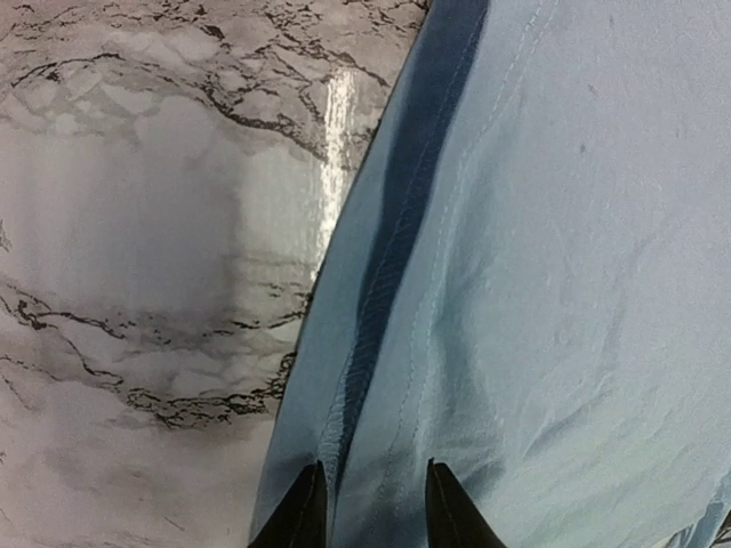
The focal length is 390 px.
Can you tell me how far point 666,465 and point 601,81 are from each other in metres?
0.230

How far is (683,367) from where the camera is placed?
6.15 inches

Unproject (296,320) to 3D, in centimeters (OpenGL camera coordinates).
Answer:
(-1.8, -0.9, -9.0)

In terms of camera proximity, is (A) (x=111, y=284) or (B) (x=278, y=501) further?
(B) (x=278, y=501)

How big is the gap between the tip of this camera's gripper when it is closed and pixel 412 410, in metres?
0.023

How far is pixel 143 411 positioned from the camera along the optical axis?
0.269ft

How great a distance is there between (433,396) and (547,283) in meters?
0.049

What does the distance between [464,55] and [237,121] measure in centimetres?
6.1

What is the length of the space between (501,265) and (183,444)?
0.100 meters

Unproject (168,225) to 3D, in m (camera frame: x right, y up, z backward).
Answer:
(-0.045, 0.012, -0.076)

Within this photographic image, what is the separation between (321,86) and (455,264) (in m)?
0.056

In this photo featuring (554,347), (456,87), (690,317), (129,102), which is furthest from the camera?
(690,317)

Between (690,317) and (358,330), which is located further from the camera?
(690,317)

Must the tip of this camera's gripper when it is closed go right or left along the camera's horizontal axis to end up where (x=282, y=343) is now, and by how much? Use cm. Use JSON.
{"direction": "left", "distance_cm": 2.3}

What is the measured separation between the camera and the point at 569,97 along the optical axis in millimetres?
101

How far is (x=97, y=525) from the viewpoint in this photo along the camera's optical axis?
8.2 centimetres

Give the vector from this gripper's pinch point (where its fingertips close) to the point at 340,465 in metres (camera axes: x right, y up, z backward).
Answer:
(-0.010, 0.000, -0.010)

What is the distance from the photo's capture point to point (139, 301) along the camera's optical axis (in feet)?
0.253

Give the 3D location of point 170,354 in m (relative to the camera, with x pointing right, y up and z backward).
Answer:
(-0.048, -0.017, -0.082)

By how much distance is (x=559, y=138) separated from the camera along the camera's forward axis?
0.335 feet

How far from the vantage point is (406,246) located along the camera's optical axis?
0.095m

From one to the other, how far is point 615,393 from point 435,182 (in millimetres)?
121

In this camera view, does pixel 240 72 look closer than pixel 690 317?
Yes

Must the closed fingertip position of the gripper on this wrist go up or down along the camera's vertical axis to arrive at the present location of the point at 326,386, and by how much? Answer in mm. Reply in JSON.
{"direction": "up", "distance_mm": 26}

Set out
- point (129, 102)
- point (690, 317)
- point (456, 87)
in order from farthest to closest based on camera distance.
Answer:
point (690, 317) → point (456, 87) → point (129, 102)

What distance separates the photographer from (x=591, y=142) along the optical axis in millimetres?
107

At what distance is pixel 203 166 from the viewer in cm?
7.6
